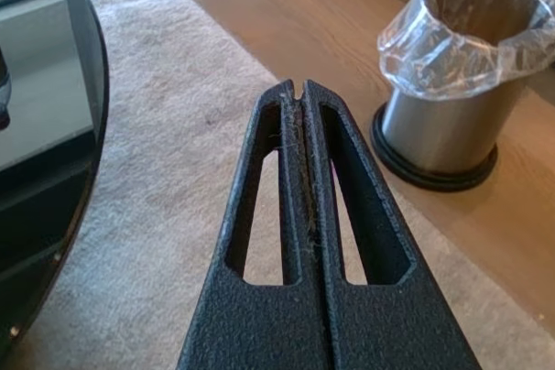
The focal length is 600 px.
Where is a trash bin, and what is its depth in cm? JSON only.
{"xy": [455, 86], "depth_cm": 79.5}
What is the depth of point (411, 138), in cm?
101.7
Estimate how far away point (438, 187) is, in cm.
102.6
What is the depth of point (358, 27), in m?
1.35
